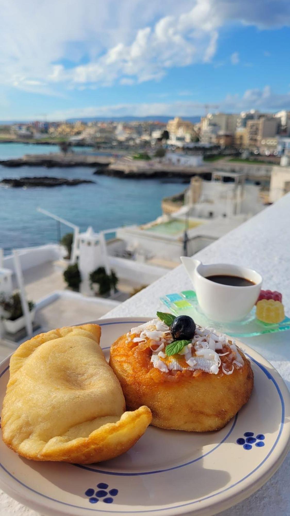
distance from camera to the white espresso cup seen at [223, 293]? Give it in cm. The depth is 46.2 cm.
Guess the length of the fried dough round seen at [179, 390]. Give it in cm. close to 9.1 cm
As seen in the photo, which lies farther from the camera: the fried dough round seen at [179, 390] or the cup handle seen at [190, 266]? Probably the cup handle.
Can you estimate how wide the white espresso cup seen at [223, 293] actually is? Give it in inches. Probably around 2.1 in.
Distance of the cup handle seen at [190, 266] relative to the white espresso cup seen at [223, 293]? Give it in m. Estimated: 0.059 m.
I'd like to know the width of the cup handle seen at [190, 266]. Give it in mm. Best guess: 16 mm.
